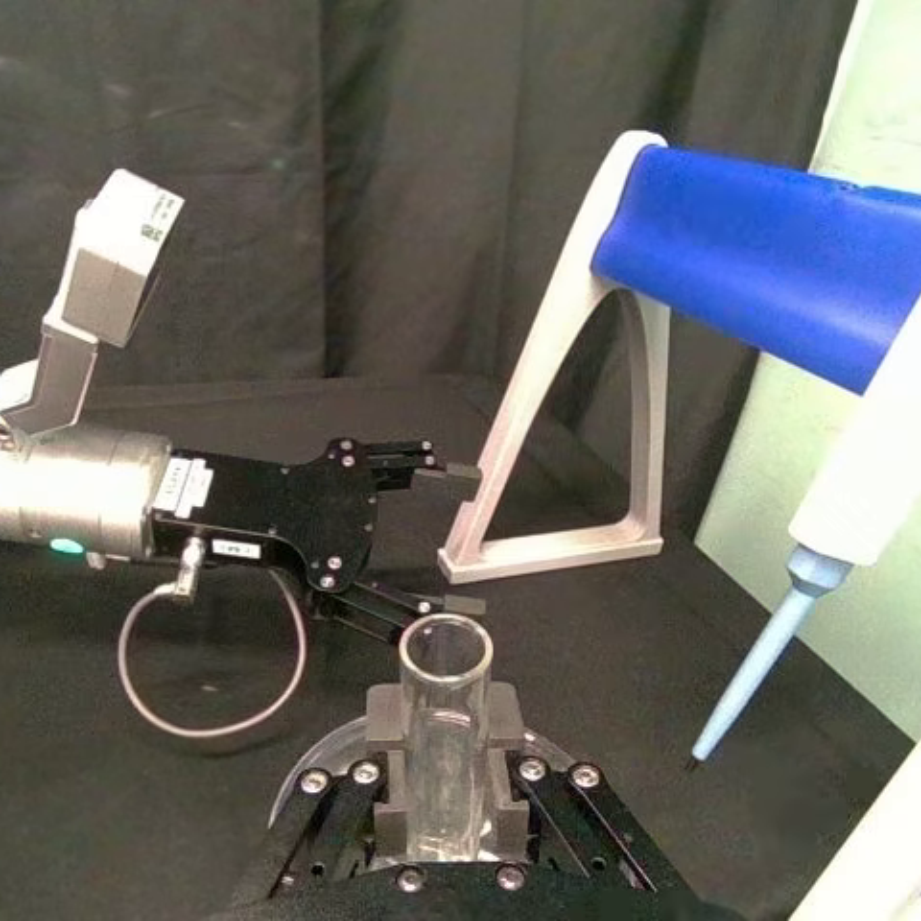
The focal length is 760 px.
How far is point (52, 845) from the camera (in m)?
0.313
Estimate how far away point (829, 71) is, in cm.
71.8
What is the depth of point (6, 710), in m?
0.372
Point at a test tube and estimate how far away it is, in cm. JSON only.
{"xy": [444, 647], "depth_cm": 14.3}
